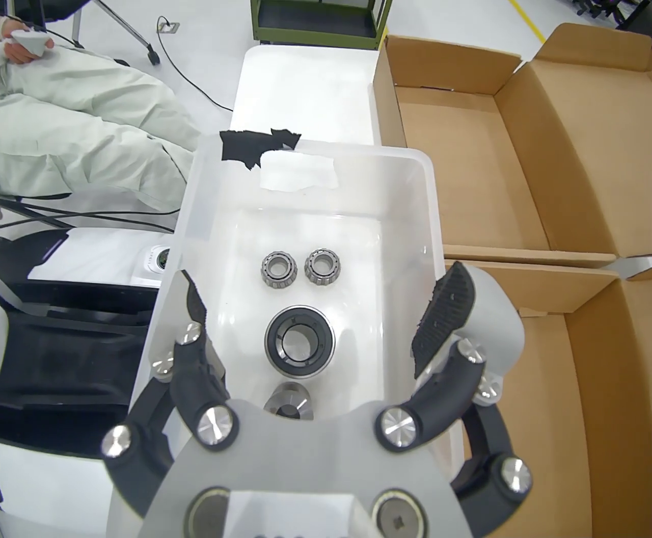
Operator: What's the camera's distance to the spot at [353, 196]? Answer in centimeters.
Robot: About 26.0 centimetres
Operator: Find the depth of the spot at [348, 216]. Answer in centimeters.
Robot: About 29.0 centimetres
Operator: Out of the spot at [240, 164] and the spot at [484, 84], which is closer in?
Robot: The spot at [240, 164]
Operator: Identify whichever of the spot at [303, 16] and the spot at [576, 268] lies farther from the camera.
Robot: The spot at [303, 16]
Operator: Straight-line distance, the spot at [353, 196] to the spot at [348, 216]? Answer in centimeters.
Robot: About 3.4 centimetres
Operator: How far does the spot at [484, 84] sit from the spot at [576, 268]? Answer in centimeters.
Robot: About 31.9 centimetres
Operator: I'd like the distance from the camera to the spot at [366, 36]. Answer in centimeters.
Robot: About 121.7 centimetres
